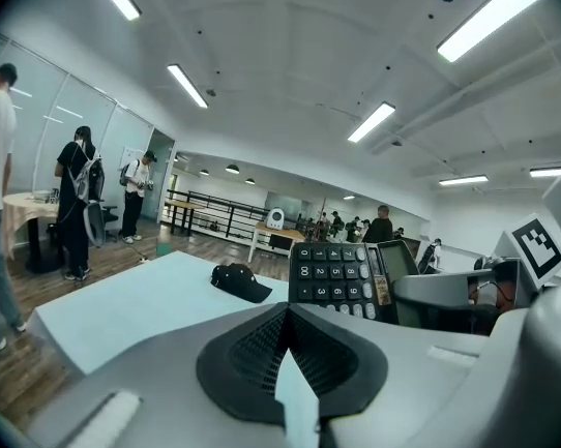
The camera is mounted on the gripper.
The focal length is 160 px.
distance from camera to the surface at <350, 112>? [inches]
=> The surface at <350, 112> sits about 109.2 in away.
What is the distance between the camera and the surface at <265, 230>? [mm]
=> Roughly 2915 mm.
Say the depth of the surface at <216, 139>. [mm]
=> About 3862 mm.
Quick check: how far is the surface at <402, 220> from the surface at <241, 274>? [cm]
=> The distance is about 657.2 cm.
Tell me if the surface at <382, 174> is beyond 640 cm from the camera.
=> No
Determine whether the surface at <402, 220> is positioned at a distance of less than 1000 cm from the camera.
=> Yes
